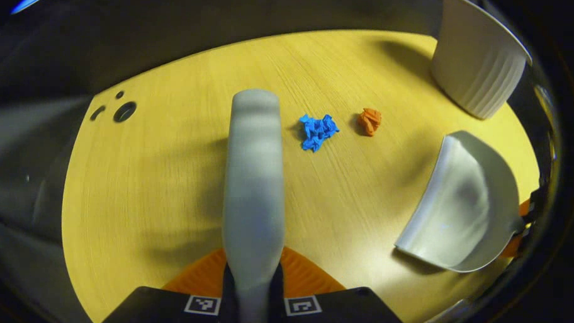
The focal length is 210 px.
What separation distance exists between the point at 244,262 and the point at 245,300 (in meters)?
0.03

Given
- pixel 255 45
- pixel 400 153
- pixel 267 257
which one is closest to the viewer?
pixel 267 257

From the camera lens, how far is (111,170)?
0.663 ft

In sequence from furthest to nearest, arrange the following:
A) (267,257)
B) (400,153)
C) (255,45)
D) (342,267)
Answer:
(255,45)
(400,153)
(342,267)
(267,257)

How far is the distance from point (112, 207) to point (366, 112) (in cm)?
35.0

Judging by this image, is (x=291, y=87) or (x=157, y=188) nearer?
(x=157, y=188)

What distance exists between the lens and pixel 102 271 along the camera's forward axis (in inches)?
5.19

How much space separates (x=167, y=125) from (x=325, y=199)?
230 mm

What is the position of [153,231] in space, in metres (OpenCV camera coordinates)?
(-0.140, 0.089, 0.170)

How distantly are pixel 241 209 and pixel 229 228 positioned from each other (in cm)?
1.4

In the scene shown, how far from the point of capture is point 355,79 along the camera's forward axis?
0.28 metres

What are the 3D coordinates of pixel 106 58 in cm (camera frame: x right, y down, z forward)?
(-32.0, -21.9, 20.9)

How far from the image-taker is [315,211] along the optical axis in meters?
0.19

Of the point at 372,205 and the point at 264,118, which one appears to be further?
the point at 372,205

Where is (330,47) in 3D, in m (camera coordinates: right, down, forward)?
(0.097, -0.249, 0.332)

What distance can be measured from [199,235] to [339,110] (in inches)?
9.24

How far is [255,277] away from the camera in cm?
9.4

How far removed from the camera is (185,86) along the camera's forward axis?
278 millimetres

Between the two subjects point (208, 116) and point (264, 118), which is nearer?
point (264, 118)

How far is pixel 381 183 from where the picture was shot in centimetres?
20.4

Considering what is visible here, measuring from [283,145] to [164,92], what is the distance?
0.759 ft

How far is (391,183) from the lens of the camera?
0.20 meters

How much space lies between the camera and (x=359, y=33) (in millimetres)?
375
